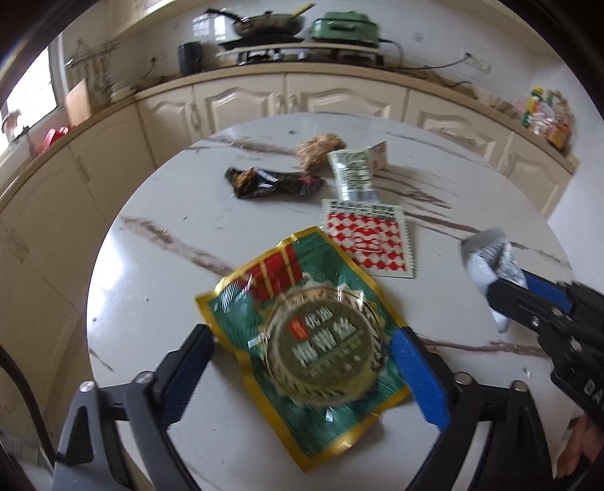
Q1. Estimate how far from the lens the spot at 138,163 is. (in cm) A rough figure will do.
A1. 91

Q2. closest to cam between the spot at 343,426 and the spot at 195,145?
A2. spot at 343,426

Q3. How far from the camera would you say the spot at 381,201 is in cm? A rough figure will do.
A3. 19

Q4. Looking at this photo, is the spot at 409,113 or the spot at 406,274 farther from where the picture was taken?
A4. spot at 409,113

Q5. How far into the scene is the spot at 330,399, counting from the camera in cm? A rough figure will do.
A5. 9

Q6. How far are the spot at 195,145 and the spot at 409,113 from each other in cm? A rough figure will do.
A6. 65

Q7. How far is the spot at 406,274 away from the spot at 343,426 in cm? A rough figure will do.
A7. 10

Q8. Kindly provide the distance between the spot at 138,163 and the spot at 381,201. (in cm) A rough figure will do.
A8. 125

